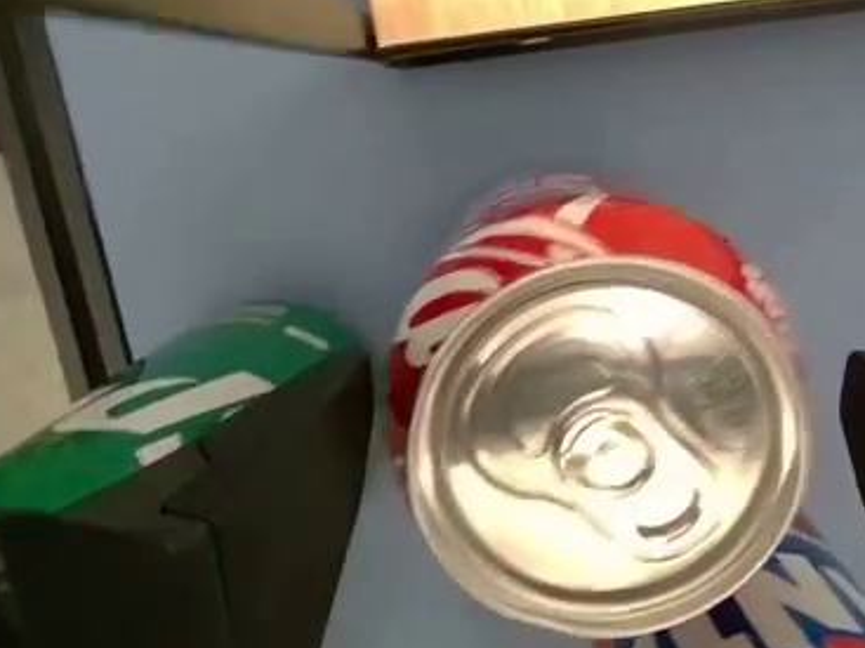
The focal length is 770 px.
Work out how far the gripper fingertips are from the red can near (592, 427). I need it in centimetres.
1.5 cm
